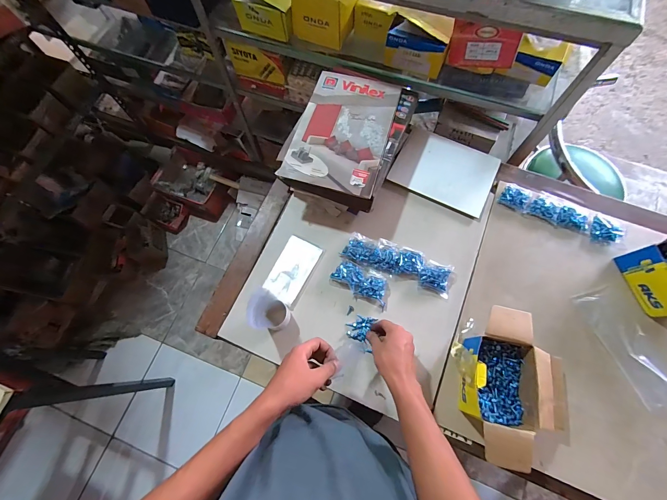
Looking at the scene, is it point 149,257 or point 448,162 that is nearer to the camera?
point 448,162

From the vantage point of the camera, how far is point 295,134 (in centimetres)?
72.1

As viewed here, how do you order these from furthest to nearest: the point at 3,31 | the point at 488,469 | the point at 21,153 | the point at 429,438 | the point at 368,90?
1. the point at 488,469
2. the point at 21,153
3. the point at 3,31
4. the point at 368,90
5. the point at 429,438

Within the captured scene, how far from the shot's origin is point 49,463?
1334 mm

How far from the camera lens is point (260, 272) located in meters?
0.718

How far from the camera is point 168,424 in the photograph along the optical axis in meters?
1.295

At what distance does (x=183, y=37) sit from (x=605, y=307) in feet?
4.931

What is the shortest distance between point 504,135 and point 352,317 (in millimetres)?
832

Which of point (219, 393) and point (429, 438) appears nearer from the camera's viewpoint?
point (429, 438)

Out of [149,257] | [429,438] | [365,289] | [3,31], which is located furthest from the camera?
[149,257]

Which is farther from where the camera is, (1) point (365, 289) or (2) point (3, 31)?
(2) point (3, 31)

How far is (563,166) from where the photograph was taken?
2.909 feet

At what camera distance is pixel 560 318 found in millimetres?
664

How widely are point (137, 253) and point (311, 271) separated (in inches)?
44.26

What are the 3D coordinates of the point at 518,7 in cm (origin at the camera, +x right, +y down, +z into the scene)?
(33.9, -44.6, 56.3)

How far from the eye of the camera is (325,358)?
20.41 inches

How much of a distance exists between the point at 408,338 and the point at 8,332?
64.94 inches

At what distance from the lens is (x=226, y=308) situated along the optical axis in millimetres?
691

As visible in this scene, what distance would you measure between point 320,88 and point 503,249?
0.598m

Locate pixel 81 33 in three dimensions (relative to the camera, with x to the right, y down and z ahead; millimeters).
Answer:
(-1170, -1006, 1424)

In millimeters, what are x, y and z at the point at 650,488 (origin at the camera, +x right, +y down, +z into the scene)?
(602, 453, 584)

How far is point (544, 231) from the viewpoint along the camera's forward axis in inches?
28.92

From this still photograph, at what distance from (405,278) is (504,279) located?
0.226 meters
